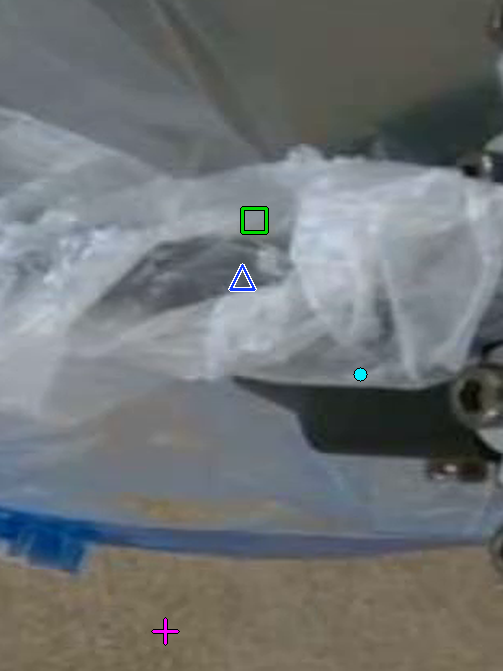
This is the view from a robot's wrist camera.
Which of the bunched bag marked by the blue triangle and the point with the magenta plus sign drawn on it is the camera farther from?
point with the magenta plus sign drawn on it

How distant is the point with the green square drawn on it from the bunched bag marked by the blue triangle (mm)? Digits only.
7

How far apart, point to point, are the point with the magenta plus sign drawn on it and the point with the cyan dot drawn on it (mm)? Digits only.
359

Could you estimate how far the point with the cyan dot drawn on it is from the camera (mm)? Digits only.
105

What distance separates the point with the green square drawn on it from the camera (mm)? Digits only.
106

